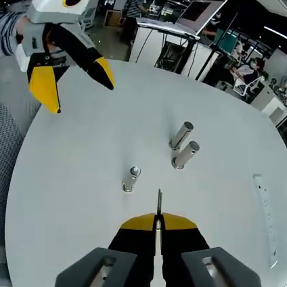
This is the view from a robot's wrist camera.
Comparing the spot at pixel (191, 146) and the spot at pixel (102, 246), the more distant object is the spot at pixel (191, 146).
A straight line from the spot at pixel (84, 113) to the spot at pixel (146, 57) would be 189.9 centimetres long.
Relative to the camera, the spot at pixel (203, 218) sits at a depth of 21.6 centimetres.
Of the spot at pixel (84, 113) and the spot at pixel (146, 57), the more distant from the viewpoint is the spot at pixel (146, 57).
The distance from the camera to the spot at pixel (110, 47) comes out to 244.1 centimetres.
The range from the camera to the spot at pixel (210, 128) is 37.1 centimetres.
